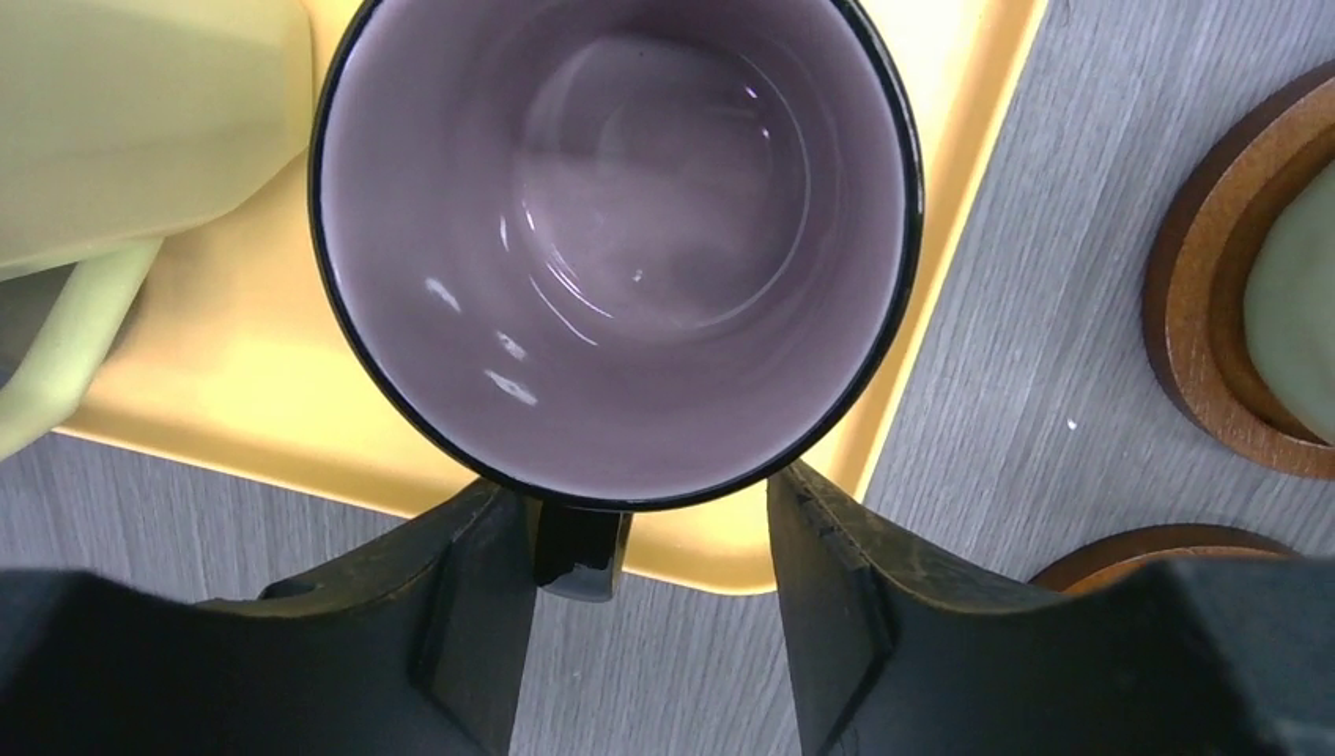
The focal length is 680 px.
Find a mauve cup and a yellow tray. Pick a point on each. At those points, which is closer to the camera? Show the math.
Mauve cup: at (616, 237), depth ≈ 15.0 cm
Yellow tray: at (236, 378), depth ≈ 21.0 cm
Comparison: 15.0 < 21.0
Answer: mauve cup
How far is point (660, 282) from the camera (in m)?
0.150
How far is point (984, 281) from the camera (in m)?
0.181
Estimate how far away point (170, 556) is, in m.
0.240
